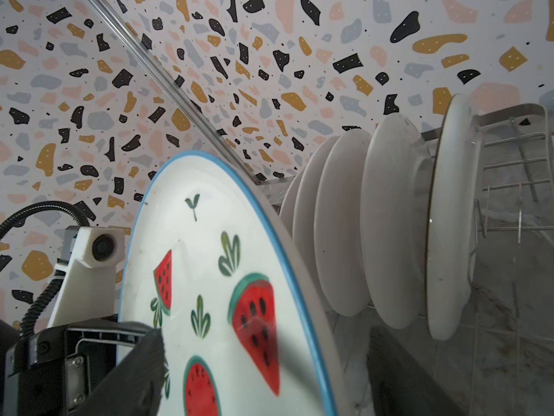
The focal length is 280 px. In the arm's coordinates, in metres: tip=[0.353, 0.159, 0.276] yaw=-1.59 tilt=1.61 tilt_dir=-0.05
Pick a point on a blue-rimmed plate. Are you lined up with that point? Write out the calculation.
Blue-rimmed plate: at (218, 283)
Where the gripper would land if it went straight down: (268, 346)
Offset right in the picture ~ -0.022 m
Offset up in the picture ~ 0.036 m
Picture right, in the arm's axes = (cos(yaw), sin(yaw)) = (cos(-1.59), sin(-1.59)) = (-0.019, -1.000)
Picture up, in the arm's axes = (-sin(yaw), cos(yaw)) = (1.000, -0.019)
Move = offset right * picture right + offset up * picture up = -0.022 * (-0.019, -1.000) + 0.036 * (1.000, -0.019) = (0.036, 0.021) m
New position = tip + move = (0.353, 0.159) + (0.036, 0.021) = (0.389, 0.180) m
Distance to move = sqrt(0.036**2 + 0.021**2) = 0.042 m
Lined up (within 0.02 m)? 0.042 >= 0.02, so no
